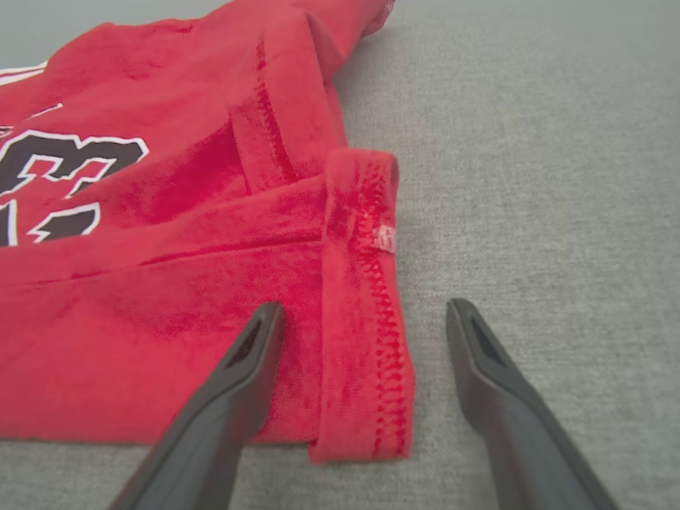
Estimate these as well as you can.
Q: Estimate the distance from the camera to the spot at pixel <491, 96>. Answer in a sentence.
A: I'd say 16.6 cm.
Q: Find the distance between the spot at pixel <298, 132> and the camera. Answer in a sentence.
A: The spot at pixel <298, 132> sits about 12.7 cm away.
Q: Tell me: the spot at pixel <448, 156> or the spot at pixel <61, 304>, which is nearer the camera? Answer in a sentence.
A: I'd say the spot at pixel <61, 304>.
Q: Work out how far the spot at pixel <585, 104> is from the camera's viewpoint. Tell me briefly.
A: Maybe 15.1 cm.
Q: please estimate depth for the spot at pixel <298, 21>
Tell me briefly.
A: Close to 14.0 cm.
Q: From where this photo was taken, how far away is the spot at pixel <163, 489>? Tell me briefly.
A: Around 6.0 cm.
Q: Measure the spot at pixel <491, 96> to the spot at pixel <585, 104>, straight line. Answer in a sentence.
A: I'd say 3.6 cm.
